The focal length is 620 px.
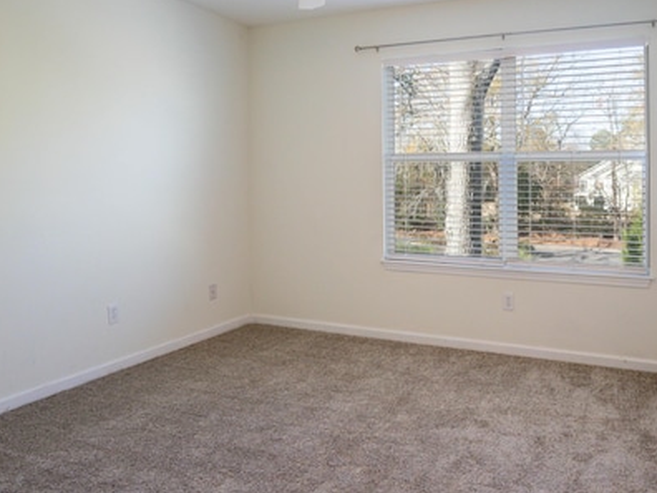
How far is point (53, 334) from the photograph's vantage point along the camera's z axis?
12.4ft

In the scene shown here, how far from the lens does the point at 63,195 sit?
3.81 meters

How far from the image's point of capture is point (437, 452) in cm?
272

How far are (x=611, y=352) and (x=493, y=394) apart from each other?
3.29ft

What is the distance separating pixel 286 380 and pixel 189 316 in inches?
48.5

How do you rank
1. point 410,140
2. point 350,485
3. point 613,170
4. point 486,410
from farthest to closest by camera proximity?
point 410,140 → point 613,170 → point 486,410 → point 350,485

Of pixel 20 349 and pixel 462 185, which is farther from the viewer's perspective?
pixel 462 185

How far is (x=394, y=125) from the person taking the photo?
4.68m

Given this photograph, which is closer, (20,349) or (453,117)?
(20,349)

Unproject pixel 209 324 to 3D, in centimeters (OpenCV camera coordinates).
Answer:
(-90, 61, 495)

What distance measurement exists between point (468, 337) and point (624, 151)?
1654 millimetres

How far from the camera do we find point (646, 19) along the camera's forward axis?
367cm

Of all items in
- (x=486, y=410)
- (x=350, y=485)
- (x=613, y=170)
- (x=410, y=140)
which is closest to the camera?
(x=350, y=485)

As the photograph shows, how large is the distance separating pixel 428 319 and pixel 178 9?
2835mm

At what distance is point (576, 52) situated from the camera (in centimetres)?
392

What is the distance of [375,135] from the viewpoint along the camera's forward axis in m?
4.70

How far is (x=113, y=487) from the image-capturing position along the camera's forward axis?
8.41 ft

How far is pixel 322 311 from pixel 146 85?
208cm

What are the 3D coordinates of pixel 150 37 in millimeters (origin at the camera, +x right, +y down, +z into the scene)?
(-1167, -1387, 4366)

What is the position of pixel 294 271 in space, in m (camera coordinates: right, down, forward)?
(-0.27, 0.21, 5.16)

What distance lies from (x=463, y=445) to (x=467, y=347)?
5.46 feet

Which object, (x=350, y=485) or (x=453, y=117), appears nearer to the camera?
(x=350, y=485)

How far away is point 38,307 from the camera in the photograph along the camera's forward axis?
3.69m
